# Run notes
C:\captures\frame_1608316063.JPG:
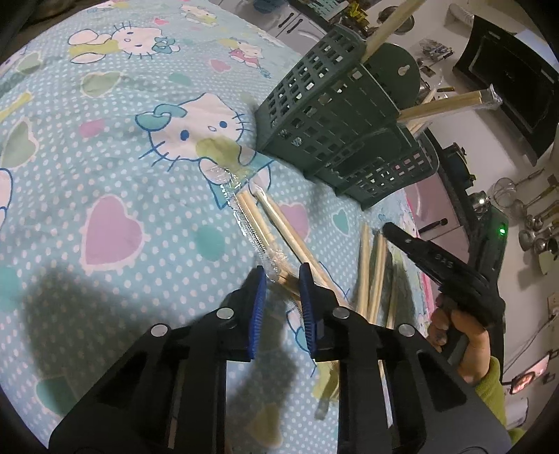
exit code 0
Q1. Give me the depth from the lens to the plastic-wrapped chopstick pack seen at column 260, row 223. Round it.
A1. Looks like 13 centimeters.

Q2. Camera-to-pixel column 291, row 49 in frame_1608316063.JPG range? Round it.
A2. Approximately 45 centimeters.

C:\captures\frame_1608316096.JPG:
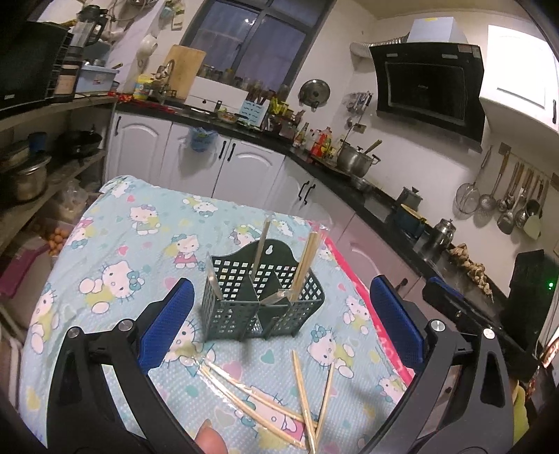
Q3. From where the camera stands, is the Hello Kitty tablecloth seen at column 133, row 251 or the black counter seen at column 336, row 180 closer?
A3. The Hello Kitty tablecloth.

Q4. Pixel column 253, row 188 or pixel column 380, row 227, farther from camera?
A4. That would be pixel column 253, row 188.

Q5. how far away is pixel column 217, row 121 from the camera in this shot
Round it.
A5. 138 centimeters, roughly.

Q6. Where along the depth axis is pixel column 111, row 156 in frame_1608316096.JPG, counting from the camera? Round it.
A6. Pixel column 111, row 156 in frame_1608316096.JPG sits about 106 centimeters away.

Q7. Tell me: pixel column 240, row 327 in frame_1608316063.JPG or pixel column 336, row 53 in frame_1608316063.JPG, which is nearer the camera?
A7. Looks like pixel column 240, row 327 in frame_1608316063.JPG.

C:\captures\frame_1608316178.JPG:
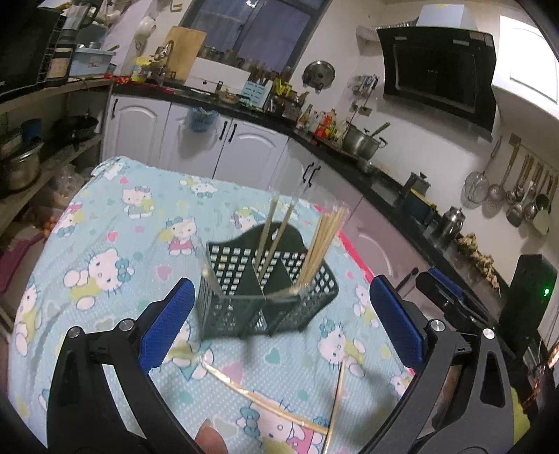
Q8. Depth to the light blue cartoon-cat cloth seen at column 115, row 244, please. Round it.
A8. 30 centimeters from the camera.

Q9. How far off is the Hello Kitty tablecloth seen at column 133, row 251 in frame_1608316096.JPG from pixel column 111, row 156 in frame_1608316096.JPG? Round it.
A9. Approximately 118 centimeters.

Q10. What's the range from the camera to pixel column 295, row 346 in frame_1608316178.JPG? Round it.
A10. It's 30 centimeters away.

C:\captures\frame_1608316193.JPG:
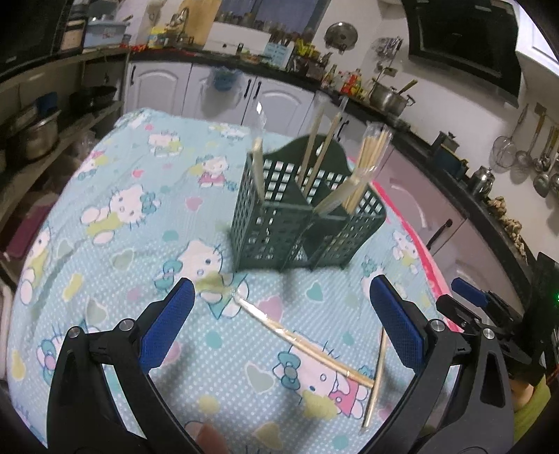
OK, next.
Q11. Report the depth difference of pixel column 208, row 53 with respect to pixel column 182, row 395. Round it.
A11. 108 centimeters more distance.

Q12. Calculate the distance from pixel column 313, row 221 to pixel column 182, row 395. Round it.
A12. Somewhere around 22 centimeters.

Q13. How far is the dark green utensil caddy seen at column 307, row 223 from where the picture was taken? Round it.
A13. Roughly 22 centimeters from the viewpoint.

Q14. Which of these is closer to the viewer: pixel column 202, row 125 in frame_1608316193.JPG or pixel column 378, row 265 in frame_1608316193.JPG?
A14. It's pixel column 378, row 265 in frame_1608316193.JPG.

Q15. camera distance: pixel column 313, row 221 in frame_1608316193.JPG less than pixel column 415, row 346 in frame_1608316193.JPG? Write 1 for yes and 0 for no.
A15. 0

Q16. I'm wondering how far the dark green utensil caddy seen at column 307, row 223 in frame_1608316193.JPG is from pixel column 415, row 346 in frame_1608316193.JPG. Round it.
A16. Approximately 17 centimeters.

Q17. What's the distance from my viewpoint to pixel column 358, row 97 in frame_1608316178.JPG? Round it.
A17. About 158 centimeters.

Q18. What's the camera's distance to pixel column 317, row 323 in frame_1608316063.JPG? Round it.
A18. The depth is 7 centimeters.

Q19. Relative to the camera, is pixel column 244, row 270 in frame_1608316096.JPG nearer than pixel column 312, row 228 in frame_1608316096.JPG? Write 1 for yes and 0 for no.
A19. 1

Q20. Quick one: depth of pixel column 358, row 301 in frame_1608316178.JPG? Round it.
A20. Estimated at 45 centimeters.

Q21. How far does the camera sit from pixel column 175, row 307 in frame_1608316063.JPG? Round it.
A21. About 8 centimeters from the camera.

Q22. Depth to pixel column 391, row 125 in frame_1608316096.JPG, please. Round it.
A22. Looks like 134 centimeters.

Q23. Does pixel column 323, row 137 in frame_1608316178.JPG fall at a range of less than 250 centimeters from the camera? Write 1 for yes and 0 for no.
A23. 1

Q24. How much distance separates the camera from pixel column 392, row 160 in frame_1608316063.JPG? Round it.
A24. Its depth is about 19 centimeters.

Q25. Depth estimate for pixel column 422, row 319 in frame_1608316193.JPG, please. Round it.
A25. Approximately 7 centimeters.

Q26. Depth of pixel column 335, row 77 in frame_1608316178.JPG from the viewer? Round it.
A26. 166 centimeters from the camera.

